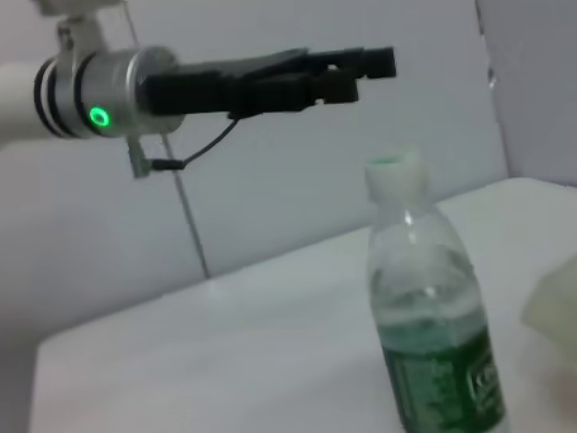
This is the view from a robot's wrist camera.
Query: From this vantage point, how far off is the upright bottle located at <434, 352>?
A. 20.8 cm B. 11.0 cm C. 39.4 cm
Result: C
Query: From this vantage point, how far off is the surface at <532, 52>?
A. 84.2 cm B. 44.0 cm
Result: A
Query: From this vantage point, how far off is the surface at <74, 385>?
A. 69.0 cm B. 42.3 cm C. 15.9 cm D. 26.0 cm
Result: A
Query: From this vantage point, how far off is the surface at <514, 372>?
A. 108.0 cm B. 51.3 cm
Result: B
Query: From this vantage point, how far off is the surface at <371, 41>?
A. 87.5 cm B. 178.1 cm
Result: A
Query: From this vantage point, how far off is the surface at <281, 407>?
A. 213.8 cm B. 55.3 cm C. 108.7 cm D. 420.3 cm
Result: B
